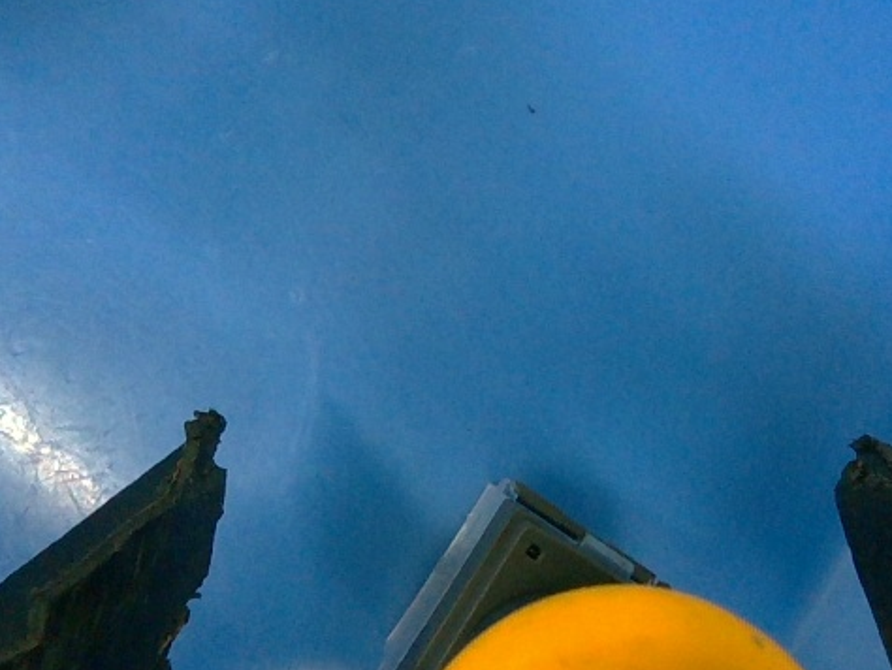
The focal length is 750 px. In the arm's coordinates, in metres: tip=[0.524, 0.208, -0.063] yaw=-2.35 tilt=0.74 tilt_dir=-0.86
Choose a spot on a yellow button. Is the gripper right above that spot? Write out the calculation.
Yellow button: pixel (623, 659)
Going straight down, the gripper lands at: (503, 462)
Gap right in the picture ~ 0.003 m
Gap up in the picture ~ -0.016 m
Picture right, in the arm's axes = (cos(yaw), sin(yaw)) = (cos(-2.35), sin(-2.35)) = (-0.703, -0.711)
Picture up, in the arm's axes = (-sin(yaw), cos(yaw)) = (0.711, -0.703)
Move = gap right * picture right + gap up * picture up = 0.003 * (-0.703, -0.711) + (-0.016) * (0.711, -0.703) = (-0.013, 0.009) m
New position = tip + move = (0.524, 0.208) + (-0.013, 0.009) = (0.511, 0.217) m
Length of the move = sqrt((-0.013)**2 + 0.009**2) = 0.016 m
Lined up (within 0.02 m)? 0.016 < 0.02, so yes
